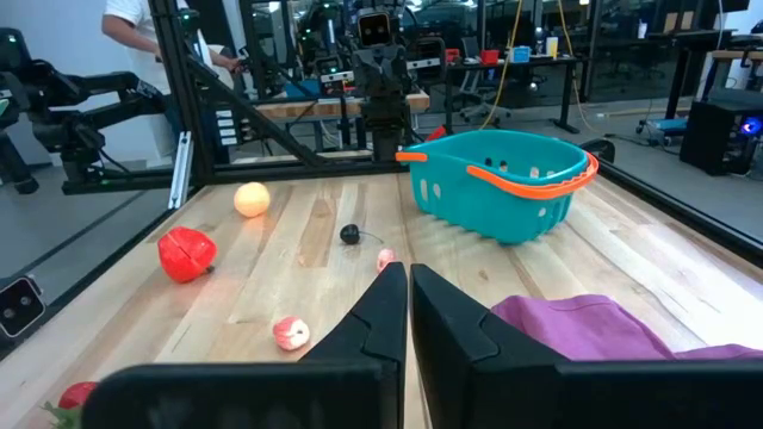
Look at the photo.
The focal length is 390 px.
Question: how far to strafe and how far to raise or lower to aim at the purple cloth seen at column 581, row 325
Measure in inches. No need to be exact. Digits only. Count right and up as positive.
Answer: [6, -6]

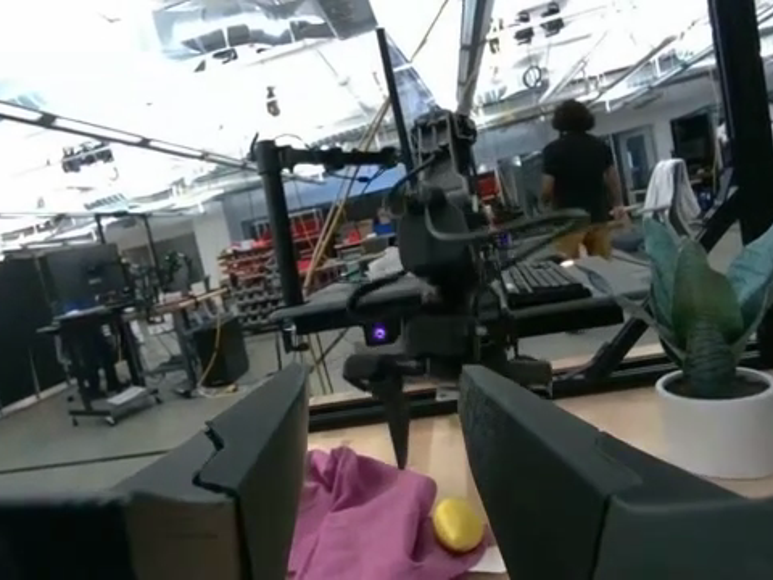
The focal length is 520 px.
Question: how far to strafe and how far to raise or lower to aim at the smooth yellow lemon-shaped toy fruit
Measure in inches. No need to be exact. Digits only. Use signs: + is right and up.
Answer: [3, -10]

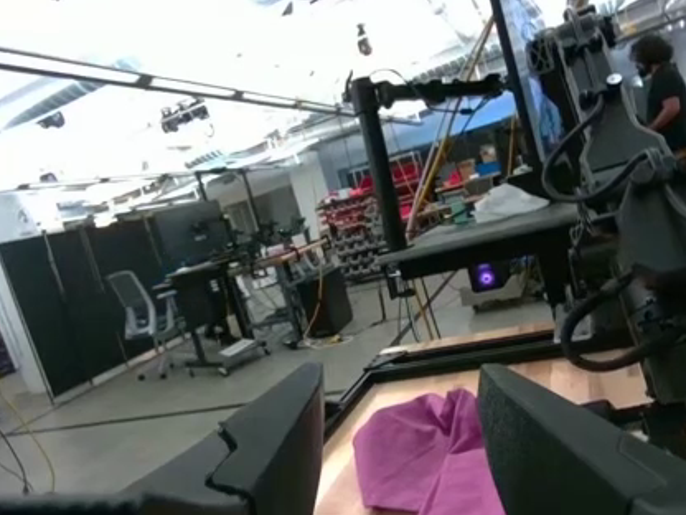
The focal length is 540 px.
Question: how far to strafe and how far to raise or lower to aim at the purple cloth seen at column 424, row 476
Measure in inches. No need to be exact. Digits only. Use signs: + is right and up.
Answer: [2, -11]

